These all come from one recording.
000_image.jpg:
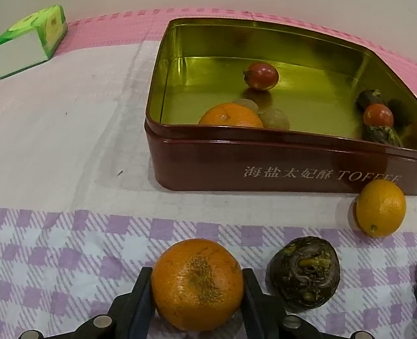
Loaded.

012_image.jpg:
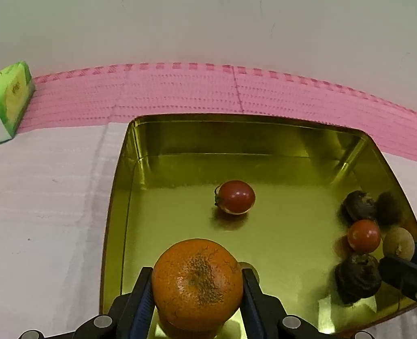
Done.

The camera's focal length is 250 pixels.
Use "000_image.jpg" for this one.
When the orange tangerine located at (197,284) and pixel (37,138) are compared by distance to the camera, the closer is the orange tangerine located at (197,284).
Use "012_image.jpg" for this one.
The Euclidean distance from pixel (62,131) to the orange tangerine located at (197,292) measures 25.9 cm.
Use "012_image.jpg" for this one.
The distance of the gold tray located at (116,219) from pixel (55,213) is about 8.4 cm.
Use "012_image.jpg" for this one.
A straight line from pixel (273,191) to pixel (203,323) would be 15.5 cm long.
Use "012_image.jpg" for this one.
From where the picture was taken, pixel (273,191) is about 22.2 cm away.
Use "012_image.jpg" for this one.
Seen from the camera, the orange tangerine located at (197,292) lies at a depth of 8.8 cm.
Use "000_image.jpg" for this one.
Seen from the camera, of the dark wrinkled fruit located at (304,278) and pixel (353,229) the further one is pixel (353,229).
